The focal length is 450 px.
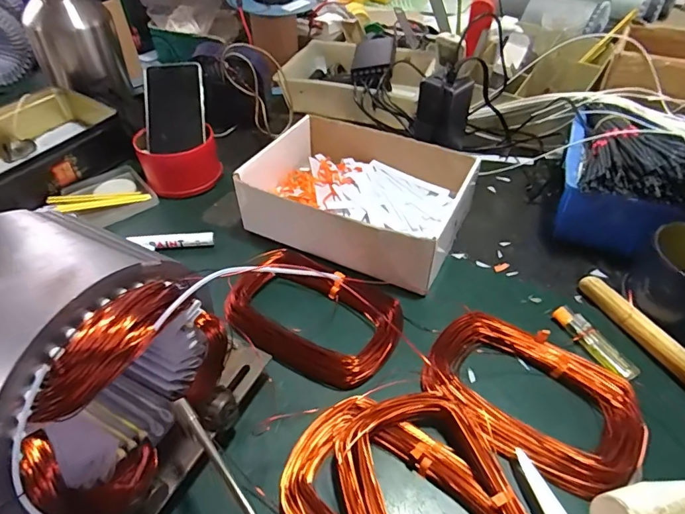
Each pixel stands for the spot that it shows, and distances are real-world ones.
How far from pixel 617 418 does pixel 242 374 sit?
314 mm

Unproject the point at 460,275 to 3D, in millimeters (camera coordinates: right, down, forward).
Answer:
(135, 21, 510)

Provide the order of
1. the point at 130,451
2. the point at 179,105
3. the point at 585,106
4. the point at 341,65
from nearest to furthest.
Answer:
the point at 130,451, the point at 585,106, the point at 179,105, the point at 341,65

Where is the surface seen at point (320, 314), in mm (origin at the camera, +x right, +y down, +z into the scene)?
(-23, 61, 472)

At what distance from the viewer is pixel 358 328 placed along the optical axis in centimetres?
45.9

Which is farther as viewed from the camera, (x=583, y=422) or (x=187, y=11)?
(x=187, y=11)

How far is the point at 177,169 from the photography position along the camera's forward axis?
63.0 centimetres

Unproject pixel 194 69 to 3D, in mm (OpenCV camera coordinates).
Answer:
(-206, -262, 624)

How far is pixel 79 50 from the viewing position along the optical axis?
697 mm

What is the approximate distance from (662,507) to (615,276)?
0.925ft

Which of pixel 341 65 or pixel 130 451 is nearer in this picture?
pixel 130 451

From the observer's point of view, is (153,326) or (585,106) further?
(585,106)

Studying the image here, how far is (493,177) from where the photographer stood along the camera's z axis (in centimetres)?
63.2

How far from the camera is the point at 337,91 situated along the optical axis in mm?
715

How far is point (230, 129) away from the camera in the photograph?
28.92 inches

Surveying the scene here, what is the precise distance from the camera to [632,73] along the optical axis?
58.9 cm

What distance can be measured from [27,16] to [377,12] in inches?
29.55

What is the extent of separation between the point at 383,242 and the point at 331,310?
0.297 ft

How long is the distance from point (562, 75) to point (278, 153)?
46.9 cm

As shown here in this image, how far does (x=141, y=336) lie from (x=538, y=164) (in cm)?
61.0

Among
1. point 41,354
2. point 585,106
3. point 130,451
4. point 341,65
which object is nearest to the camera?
point 41,354

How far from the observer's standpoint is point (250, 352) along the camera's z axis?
402 mm

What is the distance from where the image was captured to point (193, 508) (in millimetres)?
341
